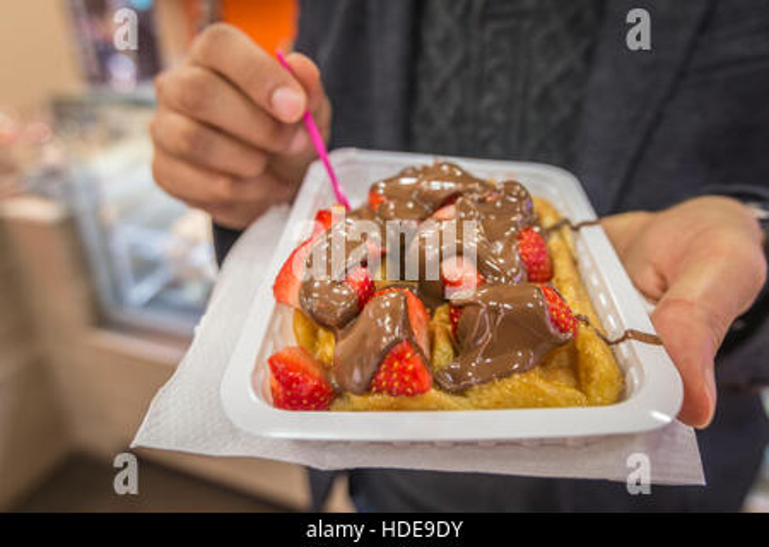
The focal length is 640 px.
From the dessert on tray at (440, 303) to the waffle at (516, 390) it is 0.046 m.
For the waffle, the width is 0.089 m.
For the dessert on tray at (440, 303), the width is 0.109 m.
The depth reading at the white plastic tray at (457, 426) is 0.185 m.
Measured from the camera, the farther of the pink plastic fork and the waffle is the pink plastic fork.
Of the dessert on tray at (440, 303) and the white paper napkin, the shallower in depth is the white paper napkin.
